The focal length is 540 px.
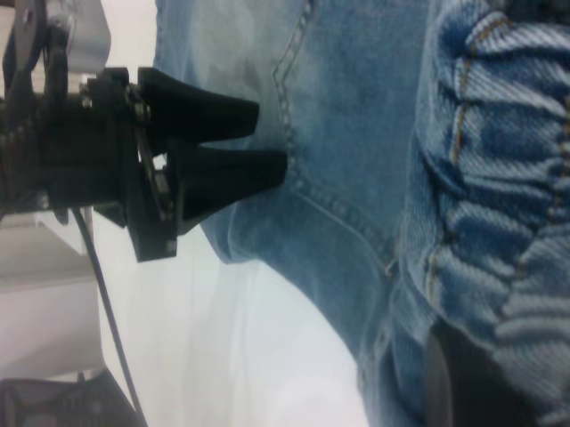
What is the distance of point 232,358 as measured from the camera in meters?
0.452

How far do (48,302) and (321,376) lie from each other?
3527 millimetres

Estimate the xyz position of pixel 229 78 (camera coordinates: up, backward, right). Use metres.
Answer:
(0.093, -0.359, -0.034)

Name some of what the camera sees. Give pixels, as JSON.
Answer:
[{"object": "ruched band", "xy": [508, 223]}]

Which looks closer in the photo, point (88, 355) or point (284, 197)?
point (284, 197)

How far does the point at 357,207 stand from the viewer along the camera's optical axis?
265 millimetres

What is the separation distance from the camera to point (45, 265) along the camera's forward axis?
3.669 meters

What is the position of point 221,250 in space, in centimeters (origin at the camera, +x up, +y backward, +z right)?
(-2.3, -40.0, -4.4)

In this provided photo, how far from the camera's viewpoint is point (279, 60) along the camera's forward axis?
0.306 meters

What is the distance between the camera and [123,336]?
2.676 feet

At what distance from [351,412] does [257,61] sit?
212mm

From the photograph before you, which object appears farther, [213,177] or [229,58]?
[229,58]

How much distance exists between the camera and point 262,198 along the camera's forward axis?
0.332 m

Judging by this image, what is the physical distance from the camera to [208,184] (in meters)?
0.274

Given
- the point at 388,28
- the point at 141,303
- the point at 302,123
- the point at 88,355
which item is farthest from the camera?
the point at 88,355

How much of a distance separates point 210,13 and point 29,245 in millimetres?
3679

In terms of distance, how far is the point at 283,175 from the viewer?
0.311 metres
